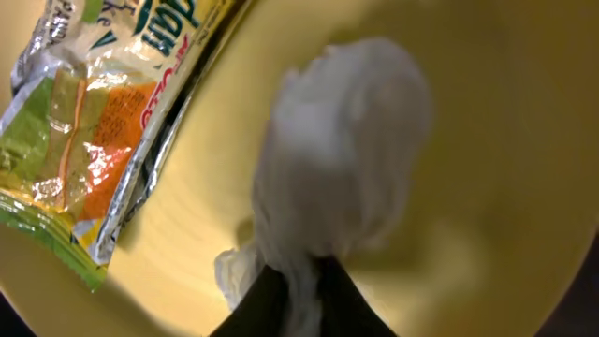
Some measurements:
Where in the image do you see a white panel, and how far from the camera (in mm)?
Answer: Not in view
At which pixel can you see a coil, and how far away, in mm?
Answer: Not visible
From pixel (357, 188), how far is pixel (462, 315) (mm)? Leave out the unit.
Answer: 52
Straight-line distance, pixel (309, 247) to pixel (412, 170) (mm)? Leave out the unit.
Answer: 38
